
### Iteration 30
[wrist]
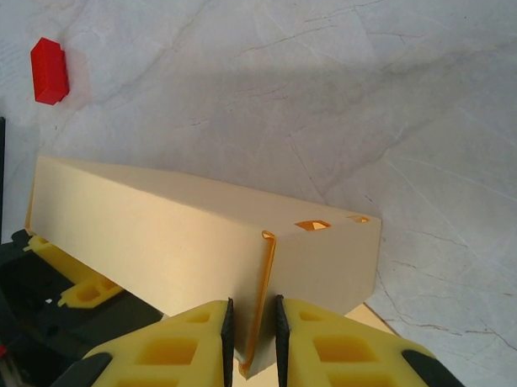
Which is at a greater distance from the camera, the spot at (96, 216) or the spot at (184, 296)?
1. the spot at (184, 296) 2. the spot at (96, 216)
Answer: 2. the spot at (96, 216)
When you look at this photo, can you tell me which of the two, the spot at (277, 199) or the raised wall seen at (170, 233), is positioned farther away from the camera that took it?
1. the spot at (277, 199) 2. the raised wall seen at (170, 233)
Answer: 1. the spot at (277, 199)
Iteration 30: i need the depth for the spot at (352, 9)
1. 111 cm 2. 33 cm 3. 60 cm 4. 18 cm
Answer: 4. 18 cm

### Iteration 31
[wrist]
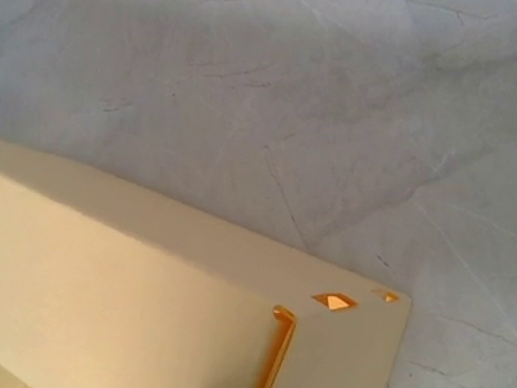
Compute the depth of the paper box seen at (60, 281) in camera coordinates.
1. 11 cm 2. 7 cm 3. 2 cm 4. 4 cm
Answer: 1. 11 cm
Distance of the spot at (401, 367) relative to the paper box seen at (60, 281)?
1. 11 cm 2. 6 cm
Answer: 1. 11 cm

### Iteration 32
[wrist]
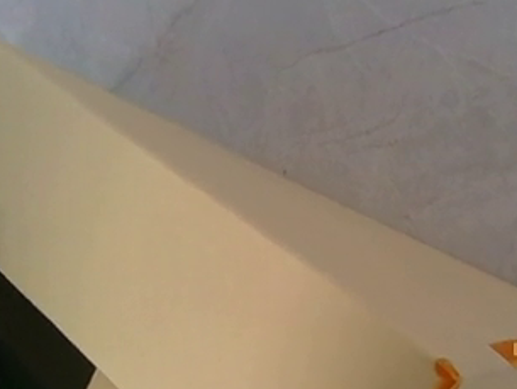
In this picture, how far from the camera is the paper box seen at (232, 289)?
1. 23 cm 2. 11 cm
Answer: 2. 11 cm

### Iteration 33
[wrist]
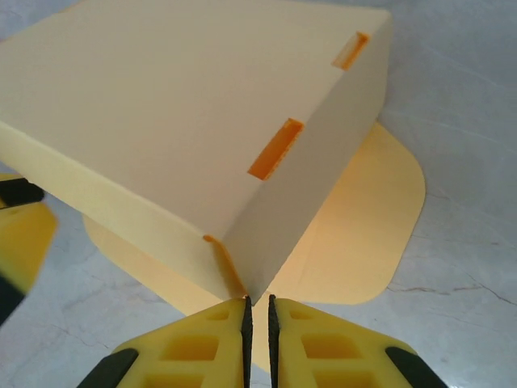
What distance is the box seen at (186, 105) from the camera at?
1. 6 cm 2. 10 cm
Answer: 2. 10 cm
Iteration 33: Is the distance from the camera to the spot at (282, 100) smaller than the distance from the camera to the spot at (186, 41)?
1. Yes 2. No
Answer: 1. Yes
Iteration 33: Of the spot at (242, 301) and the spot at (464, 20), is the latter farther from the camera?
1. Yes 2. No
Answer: 1. Yes
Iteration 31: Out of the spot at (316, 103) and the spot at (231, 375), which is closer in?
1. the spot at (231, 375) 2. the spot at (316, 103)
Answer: 1. the spot at (231, 375)
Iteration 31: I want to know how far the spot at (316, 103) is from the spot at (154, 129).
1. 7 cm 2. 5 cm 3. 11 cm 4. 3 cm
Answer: 1. 7 cm
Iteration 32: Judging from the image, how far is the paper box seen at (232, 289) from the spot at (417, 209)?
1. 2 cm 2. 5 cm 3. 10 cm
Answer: 3. 10 cm
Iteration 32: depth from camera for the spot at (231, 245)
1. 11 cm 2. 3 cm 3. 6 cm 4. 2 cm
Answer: 1. 11 cm
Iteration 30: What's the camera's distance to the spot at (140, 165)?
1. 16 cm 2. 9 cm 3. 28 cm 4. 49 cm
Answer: 3. 28 cm
